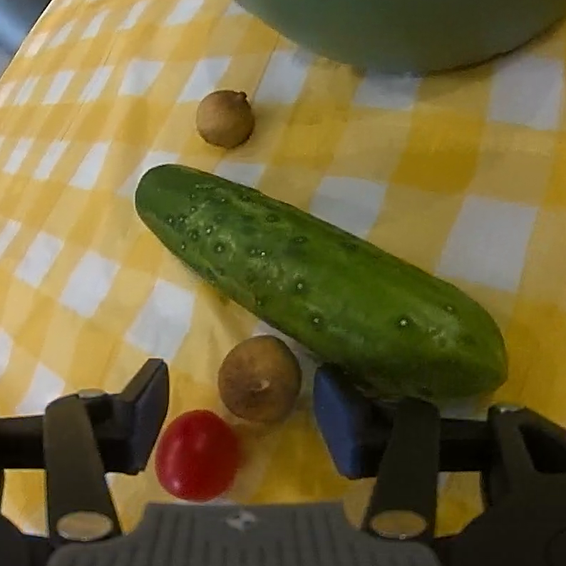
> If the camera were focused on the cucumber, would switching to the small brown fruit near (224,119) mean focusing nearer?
no
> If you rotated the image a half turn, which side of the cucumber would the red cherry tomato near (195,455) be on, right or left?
right
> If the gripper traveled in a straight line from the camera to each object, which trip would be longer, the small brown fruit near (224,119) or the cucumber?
the small brown fruit
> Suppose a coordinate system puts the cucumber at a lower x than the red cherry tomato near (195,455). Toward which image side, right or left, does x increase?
left
